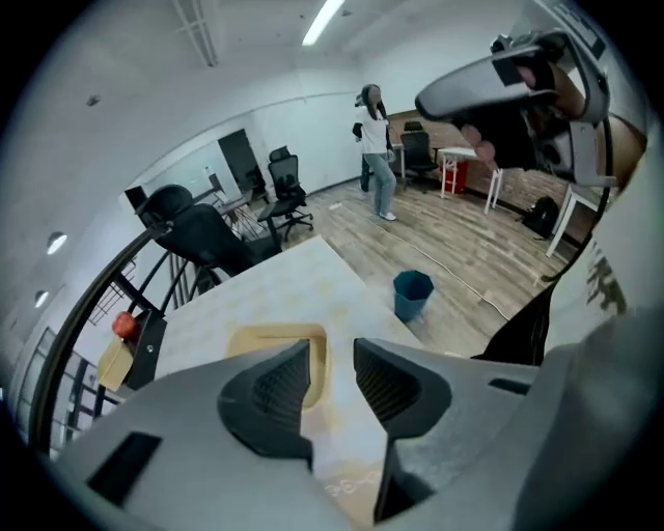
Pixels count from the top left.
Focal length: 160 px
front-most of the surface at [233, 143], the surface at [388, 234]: The surface at [388, 234].
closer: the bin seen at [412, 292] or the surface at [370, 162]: The bin seen at [412, 292].
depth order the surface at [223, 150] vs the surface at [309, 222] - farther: The surface at [223, 150].
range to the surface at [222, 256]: 0.79 meters.
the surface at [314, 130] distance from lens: 2.74 meters.
